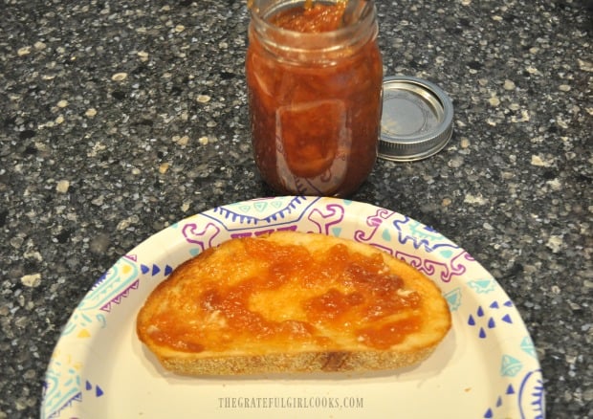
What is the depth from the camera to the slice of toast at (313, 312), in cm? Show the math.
Edge pixels: (136, 318), (448, 306)
Physical span across the line of sight ~ 17.0 cm
Span in pixels = sqrt((448 - 136)**2 + (318 - 306)**2) = 312 px
Focal length ~ 1080 px
Depth = focal length * physical span / span in pixels = 1080 * 17.0 / 312 = 58.8 cm
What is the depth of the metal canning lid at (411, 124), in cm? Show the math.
Edge pixels: (412, 76), (412, 161)
Physical span across the line of sight ~ 5.6 cm
Span in pixels = 161 - 76 = 85 px
Depth = focal length * physical span / span in pixels = 1080 * 5.6 / 85 = 71.2 cm
